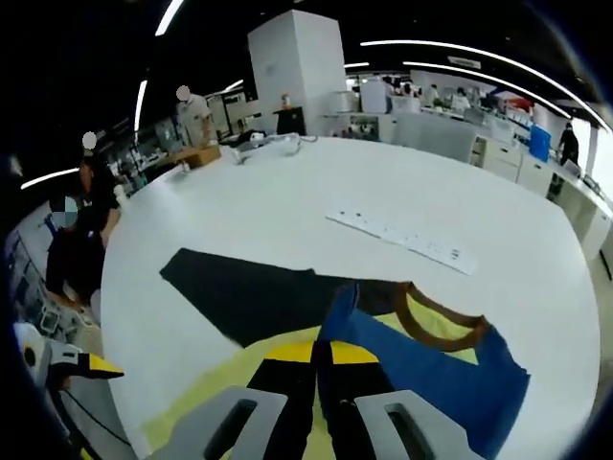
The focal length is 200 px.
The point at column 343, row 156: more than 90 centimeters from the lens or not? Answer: no
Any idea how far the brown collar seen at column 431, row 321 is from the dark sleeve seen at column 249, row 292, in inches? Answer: 10.0 inches
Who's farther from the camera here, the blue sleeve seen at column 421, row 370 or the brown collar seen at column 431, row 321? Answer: the brown collar
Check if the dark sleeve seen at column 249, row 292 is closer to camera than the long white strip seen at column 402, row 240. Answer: yes
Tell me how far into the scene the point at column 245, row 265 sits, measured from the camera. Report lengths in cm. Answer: 33.2 centimeters
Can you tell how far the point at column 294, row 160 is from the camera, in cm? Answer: 72.4 centimeters
